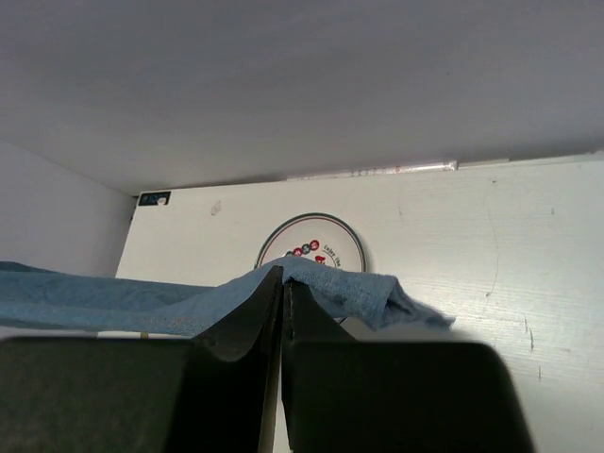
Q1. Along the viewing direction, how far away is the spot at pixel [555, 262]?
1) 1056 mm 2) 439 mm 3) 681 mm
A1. 2)

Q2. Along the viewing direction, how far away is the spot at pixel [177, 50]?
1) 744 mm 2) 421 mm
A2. 2)

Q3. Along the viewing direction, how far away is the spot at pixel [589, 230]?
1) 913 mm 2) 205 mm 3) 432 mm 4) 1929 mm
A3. 3)

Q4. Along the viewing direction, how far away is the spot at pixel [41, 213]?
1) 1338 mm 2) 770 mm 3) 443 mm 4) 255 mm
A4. 2)

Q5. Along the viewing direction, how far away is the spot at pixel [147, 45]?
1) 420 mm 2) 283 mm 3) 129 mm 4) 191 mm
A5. 1)

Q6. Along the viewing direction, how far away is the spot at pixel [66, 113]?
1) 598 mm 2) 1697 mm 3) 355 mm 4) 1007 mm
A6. 1)

